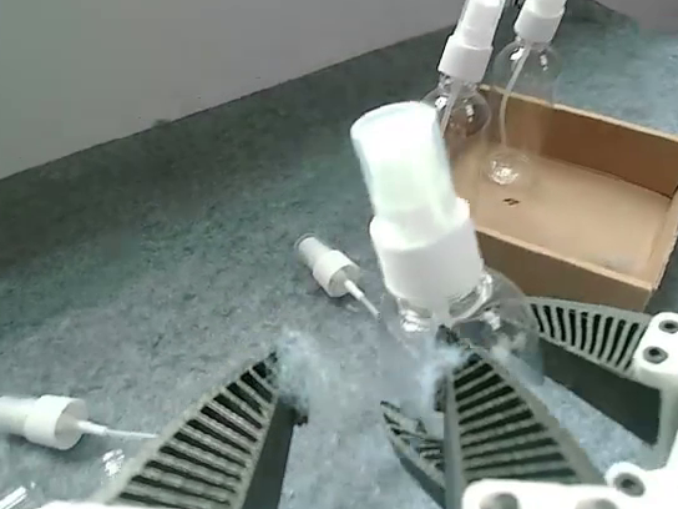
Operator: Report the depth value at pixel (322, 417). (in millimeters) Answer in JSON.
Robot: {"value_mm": 117}
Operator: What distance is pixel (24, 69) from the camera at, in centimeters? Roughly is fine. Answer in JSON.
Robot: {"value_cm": 38}
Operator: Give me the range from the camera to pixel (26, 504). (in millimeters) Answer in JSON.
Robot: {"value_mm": 251}
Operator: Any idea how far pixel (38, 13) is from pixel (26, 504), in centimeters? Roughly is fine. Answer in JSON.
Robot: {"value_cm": 29}
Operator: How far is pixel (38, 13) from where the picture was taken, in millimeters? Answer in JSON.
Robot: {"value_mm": 362}
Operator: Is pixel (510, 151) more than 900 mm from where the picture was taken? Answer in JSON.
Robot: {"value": false}
